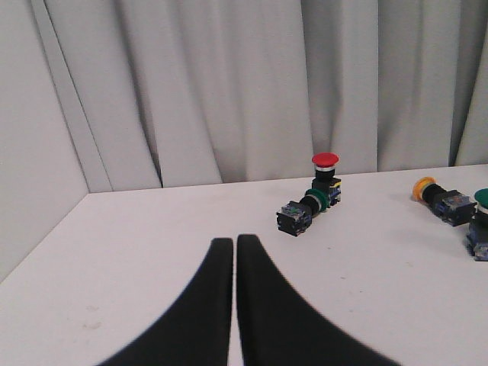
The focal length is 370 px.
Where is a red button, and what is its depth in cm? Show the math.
Pixel: (324, 159)
Edge pixels: (312, 160), (338, 160)
Size in pixels = 338 - 312 = 26 px
Real size ~ 3.8 cm
Distance = focal length * real size / size in pixels = 370 * 3.8 / 26 = 54.1 cm
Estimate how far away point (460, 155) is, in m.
0.652
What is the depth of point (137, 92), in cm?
64.6
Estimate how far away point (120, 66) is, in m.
0.616
